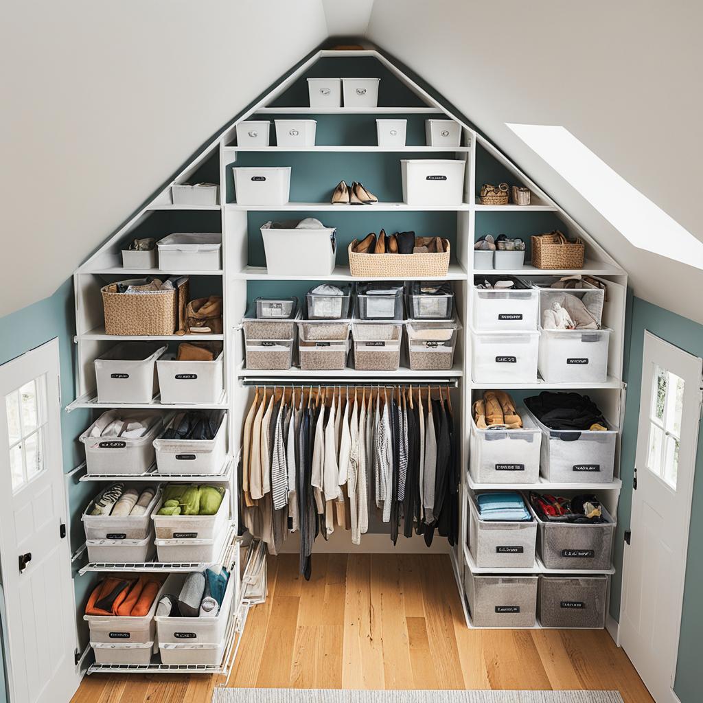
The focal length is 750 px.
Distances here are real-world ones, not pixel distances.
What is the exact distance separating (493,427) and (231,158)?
1.98 metres

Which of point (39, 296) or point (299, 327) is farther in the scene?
point (299, 327)

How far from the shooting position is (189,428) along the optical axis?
3891 millimetres

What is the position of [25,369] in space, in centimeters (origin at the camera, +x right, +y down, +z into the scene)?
(-132, 7, 301)

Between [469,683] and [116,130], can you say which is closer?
[116,130]

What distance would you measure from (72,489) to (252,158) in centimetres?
201

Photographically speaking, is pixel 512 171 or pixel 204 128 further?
pixel 512 171

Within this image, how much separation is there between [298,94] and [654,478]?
2698 millimetres

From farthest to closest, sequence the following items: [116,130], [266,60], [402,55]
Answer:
[402,55] > [266,60] > [116,130]

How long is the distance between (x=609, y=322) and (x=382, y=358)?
1.19m

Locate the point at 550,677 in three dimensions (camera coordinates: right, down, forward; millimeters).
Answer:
(951, 1554, 3562)

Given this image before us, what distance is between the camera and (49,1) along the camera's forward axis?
1.29 meters

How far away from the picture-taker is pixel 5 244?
2246 mm

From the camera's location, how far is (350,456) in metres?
4.07

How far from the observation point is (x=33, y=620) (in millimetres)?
3055

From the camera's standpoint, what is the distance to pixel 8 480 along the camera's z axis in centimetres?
286

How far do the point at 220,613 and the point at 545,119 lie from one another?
2622mm

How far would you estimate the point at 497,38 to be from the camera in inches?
80.9

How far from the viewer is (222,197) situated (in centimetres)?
376

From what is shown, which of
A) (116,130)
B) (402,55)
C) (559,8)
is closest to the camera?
(559,8)

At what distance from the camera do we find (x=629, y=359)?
12.3 feet

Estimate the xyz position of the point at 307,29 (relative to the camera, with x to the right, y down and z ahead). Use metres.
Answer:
(-0.19, -1.41, 3.27)

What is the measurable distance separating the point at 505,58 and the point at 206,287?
8.18 ft
